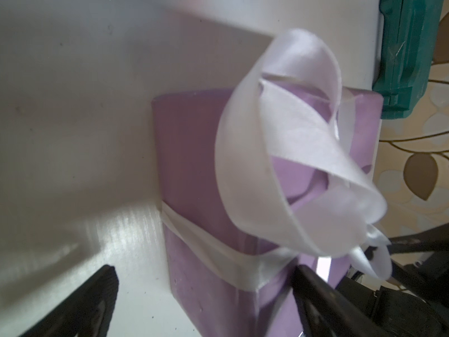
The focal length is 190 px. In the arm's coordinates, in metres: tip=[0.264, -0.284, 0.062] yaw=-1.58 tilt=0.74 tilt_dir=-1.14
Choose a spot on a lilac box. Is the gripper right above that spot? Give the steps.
Lilac box: pixel (219, 309)
Where the gripper would land: (205, 274)
Gap right in the picture ≈ 0.000 m
Gap up in the picture ≈ -0.012 m
Picture right, in the arm's axes = (cos(yaw), sin(yaw)) = (cos(-1.58), sin(-1.58)) = (-0.009, -1.000)
Picture up, in the arm's axes = (-sin(yaw), cos(yaw)) = (1.000, -0.009)
Move = gap right * picture right + gap up * picture up = 0.000 * (-0.009, -1.000) + (-0.012) * (1.000, -0.009) = (-0.012, 0.000) m
Goal = tip + move = (0.264, -0.284) + (-0.012, 0.000) = (0.252, -0.284) m
Distance to move = sqrt((-0.012)^2 + 0.000^2) = 0.012 m
Lined up (within 0.02 m)? 0.012 < 0.02, so yes
